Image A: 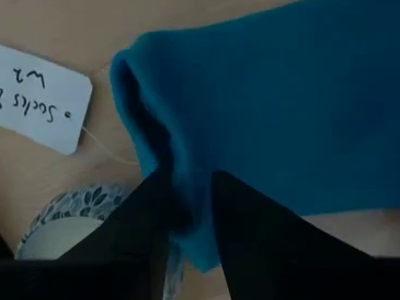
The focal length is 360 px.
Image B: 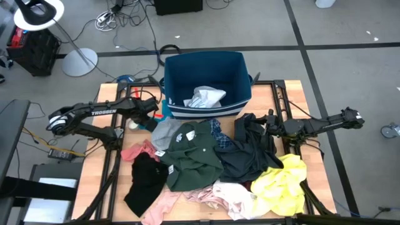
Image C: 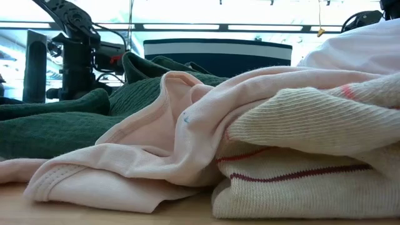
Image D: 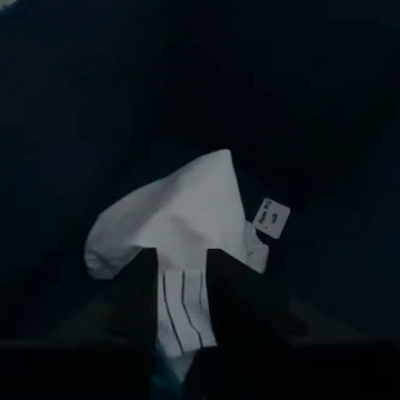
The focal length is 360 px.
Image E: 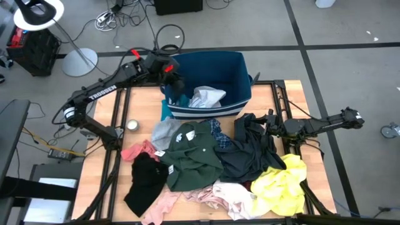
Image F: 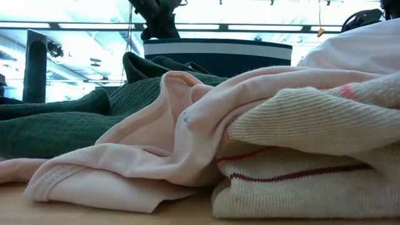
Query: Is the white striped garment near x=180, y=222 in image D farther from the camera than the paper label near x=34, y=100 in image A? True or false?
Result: True.
